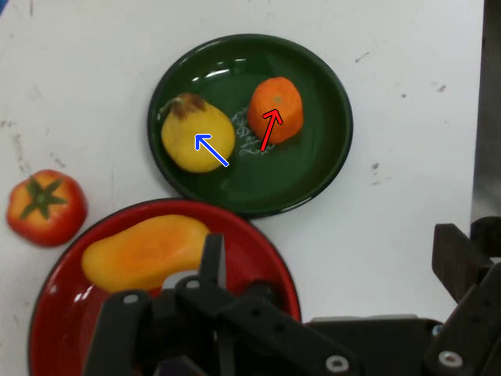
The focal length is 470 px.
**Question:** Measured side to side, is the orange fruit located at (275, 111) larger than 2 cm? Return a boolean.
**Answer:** true

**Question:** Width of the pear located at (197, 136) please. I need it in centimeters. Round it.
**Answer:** Best guess: 7 cm.

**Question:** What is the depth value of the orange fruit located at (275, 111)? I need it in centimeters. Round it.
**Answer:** Somewhere near 50 cm.

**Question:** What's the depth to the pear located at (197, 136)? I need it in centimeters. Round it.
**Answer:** The camera is 46 cm from the pear located at (197, 136).

